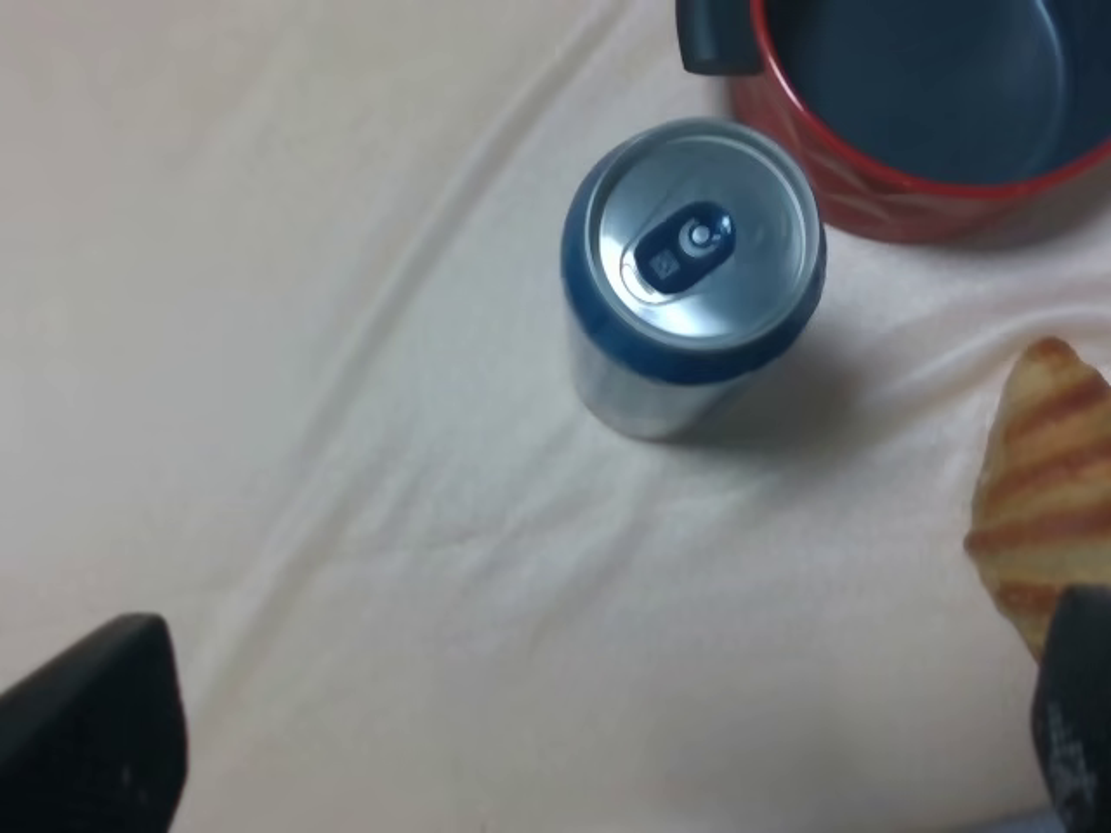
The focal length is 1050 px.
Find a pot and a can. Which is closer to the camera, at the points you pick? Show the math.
Pot: at (887, 198), depth: about 36.9 cm
Can: at (695, 278), depth: about 24.6 cm
Compare the depths: 24.6 < 36.9
Closer: can
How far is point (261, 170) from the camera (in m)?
0.420
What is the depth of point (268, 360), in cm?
41.0
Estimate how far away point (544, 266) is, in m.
0.415
